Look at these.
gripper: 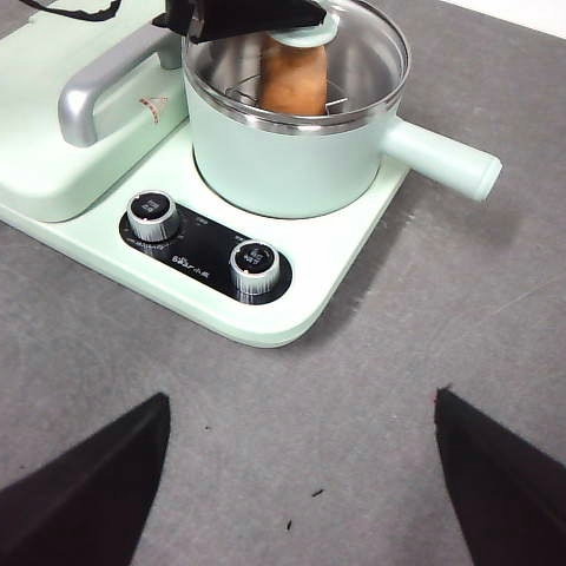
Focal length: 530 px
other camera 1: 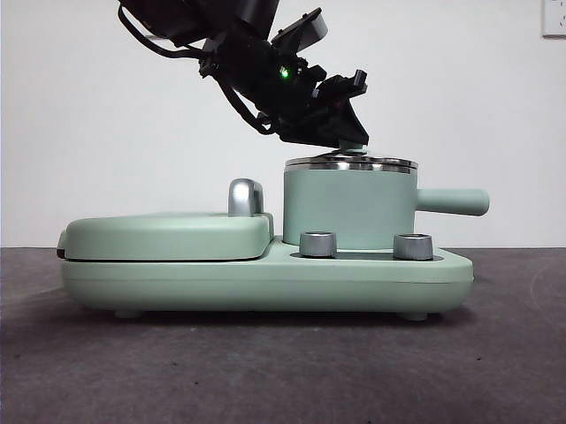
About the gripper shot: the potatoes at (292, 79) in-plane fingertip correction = 0.2 in to the left, 2.7 in up
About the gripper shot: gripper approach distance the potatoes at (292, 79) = 11.1 in
